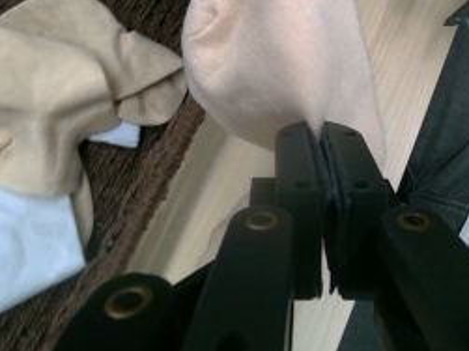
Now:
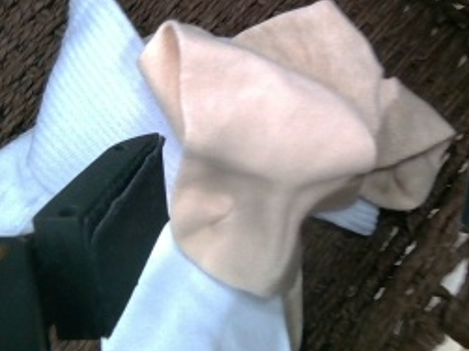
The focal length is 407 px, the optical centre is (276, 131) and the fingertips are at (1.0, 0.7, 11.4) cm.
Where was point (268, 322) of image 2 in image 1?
[58, 215]
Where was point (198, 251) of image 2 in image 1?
out of view
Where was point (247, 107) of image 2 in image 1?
out of view
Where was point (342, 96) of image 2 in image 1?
[85, 48]
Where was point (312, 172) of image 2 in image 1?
[58, 101]
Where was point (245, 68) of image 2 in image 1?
out of view
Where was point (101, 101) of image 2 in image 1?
out of view
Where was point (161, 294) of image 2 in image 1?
out of view
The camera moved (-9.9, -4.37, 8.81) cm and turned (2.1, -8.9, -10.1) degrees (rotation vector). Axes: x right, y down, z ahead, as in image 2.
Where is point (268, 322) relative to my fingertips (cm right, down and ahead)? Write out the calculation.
Same point in image 1: (58, 215)
Lens distortion: small
Corrected for the turn = (58, 215) rotated by (-2.1, 8.9, 10.1) degrees = (121, 192)
Parallax in x = 121 - 268 = -147 px
Pixels from centre = 121 - 276 = -155 px
Depth = (focal length * move right - pixels from centre * move ahead) / parallax = (407 * (-9.9) - (-155) * 8.81) / (-147) = (-4029.3 - (-1365.55)) / (-147) = -2663.75 / (-147) = 18.1 cm
Right of the camera = (x - centre x) * depth / focal length = (268 - 276) * 18.1 / 407 = -0.4 cm
Down from the camera = (y - centre y) * depth / focal length = (322 - 131) * 18.1 / 407 = 8.5 cm
From the fingertips = (right, down, depth) - fingertips = (-0.4, 8.5, 18.1) - (1.0, 0.7, 11.4) = (-1.4, 7.8, 6.7) cm
Would closing now pinch that exact spot? no
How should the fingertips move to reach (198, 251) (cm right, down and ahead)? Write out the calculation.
Same point in image 1: out of view, so can't triangulate
Estimated depth ≈ 17.4 cm
Right of the camera = (x - centre x) * depth / focal length = (198 - 276) * 17.4 / 407 = -3.3 cm
Down from the camera = (y - centre y) * depth / focal length = (251 - 131) * 17.4 / 407 = 5.1 cm
From the fingertips = (right, down, depth) - fingertips = (-3.3, 5.1, 17.4) - (1.0, 0.7, 11.4) = (-4.3, 4.4, 6.0) cm
Would closing now pinch that exact spot? no
